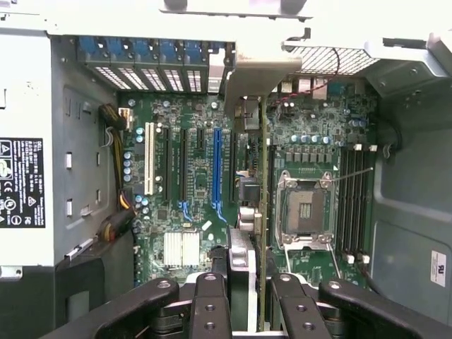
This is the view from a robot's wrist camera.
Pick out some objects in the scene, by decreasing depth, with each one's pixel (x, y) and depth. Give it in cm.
black cable bundle: [371, 283], 35.5 cm
green motherboard: [183, 159], 34.2 cm
black cable bundle: [392, 123], 33.3 cm
black cable bundle: [118, 223], 27.9 cm

